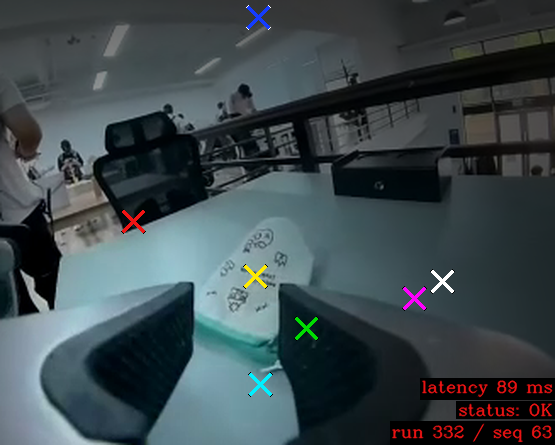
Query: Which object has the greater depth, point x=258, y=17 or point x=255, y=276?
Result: point x=258, y=17
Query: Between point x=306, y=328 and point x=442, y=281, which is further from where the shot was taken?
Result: point x=442, y=281
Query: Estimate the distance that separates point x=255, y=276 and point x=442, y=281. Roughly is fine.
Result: around 233 millimeters
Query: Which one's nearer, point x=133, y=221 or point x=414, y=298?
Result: point x=414, y=298
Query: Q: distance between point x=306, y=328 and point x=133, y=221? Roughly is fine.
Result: around 1209 millimeters
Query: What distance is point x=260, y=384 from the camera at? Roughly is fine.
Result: around 238 millimeters
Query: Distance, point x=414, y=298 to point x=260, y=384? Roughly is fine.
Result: around 193 millimeters
